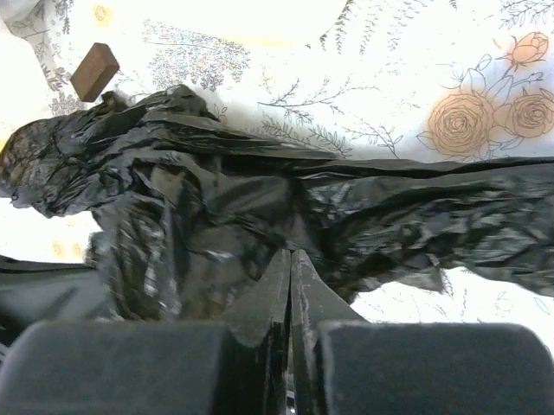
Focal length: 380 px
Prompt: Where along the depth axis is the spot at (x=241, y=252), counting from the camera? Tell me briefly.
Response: Estimated at 9.5 inches.

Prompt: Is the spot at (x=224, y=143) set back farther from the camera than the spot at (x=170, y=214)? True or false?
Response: True

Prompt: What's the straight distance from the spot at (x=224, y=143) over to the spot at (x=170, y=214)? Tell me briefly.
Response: Roughly 2.7 inches.

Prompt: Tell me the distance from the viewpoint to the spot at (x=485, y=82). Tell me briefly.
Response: Roughly 9.2 inches.

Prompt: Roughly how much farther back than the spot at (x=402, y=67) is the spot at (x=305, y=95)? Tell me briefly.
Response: The spot at (x=305, y=95) sits 1.6 inches further back.

